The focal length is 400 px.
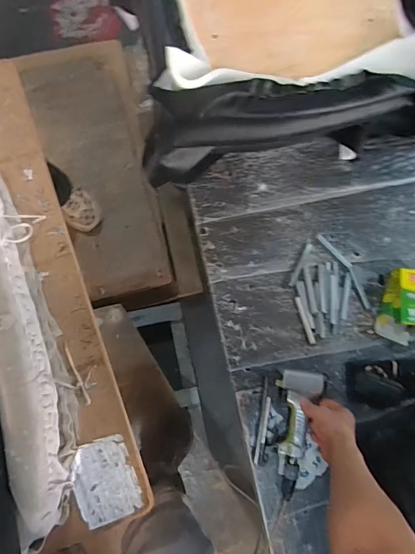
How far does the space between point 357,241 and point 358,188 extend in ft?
0.398

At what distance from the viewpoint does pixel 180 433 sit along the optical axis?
1206 mm

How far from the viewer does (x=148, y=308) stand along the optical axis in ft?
4.729

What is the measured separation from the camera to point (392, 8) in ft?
2.211

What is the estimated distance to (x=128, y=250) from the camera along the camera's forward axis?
138.6 cm

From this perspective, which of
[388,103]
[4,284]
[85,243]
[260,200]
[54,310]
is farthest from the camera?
[85,243]

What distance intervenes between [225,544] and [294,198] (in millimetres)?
1056

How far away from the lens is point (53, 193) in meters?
0.547

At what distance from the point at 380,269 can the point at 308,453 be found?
0.417m

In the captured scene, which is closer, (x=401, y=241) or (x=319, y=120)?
(x=319, y=120)

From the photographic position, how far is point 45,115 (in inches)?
54.89

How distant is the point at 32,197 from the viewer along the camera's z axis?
21.23 inches

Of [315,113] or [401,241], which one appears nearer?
[315,113]

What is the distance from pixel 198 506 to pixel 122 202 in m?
1.017

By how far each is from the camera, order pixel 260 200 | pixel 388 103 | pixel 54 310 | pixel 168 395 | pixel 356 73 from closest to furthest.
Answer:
1. pixel 54 310
2. pixel 356 73
3. pixel 388 103
4. pixel 260 200
5. pixel 168 395

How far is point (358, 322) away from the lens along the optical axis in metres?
0.846

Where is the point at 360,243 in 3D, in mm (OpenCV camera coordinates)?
(330, -72, 865)

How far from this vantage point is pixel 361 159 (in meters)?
0.870

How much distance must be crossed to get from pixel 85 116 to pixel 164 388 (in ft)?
3.182

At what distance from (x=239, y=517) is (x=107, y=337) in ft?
2.281

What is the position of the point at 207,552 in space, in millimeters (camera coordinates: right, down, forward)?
(0, 415, 597)

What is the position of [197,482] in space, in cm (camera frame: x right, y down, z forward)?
(-3.0, 64.2, 124.0)
